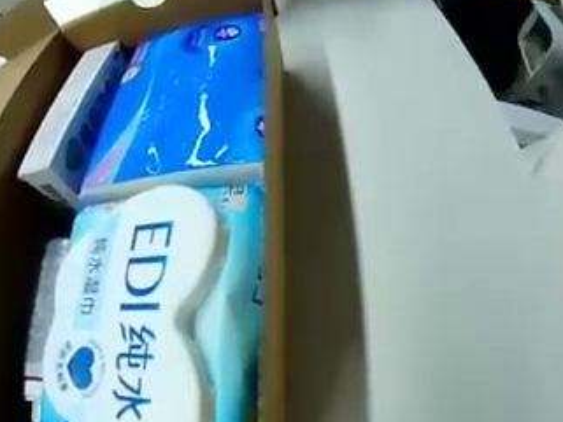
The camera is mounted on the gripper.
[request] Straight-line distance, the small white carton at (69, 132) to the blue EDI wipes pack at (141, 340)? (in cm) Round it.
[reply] About 13 cm apart.
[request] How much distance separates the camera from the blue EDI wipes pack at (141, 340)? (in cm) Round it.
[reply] Maybe 11 cm.
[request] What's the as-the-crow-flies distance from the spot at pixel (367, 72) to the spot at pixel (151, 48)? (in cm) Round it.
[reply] roughly 15 cm
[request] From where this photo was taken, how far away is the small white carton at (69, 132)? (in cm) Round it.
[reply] Estimated at 18 cm.
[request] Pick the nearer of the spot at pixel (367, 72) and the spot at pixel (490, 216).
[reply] Looks like the spot at pixel (490, 216).
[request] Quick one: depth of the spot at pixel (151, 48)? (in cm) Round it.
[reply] Around 22 cm.
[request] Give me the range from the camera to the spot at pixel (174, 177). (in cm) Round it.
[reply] It's about 16 cm away.
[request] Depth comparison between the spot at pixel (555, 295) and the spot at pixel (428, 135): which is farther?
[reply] The spot at pixel (428, 135) is deeper.
